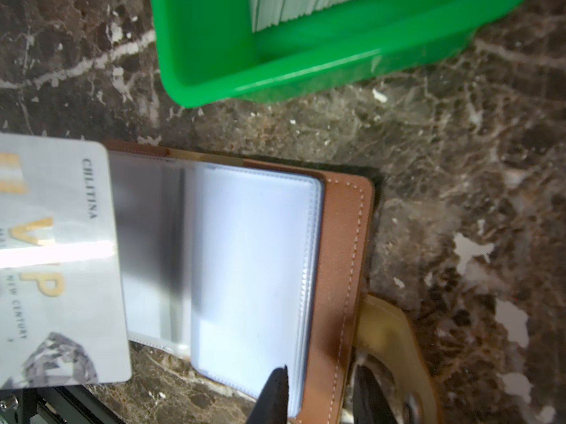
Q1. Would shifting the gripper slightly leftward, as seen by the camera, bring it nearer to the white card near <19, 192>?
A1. Yes

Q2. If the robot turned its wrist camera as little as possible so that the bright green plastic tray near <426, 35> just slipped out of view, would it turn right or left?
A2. Left

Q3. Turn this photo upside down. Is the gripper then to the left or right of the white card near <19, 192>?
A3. Left

